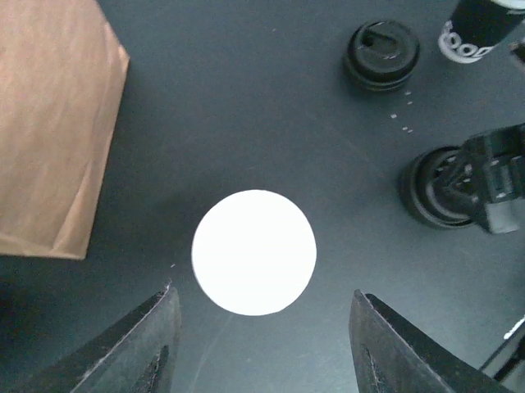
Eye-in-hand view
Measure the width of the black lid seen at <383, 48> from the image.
8.0 cm

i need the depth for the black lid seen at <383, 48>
37.4 cm

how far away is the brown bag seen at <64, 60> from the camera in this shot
26.3 cm

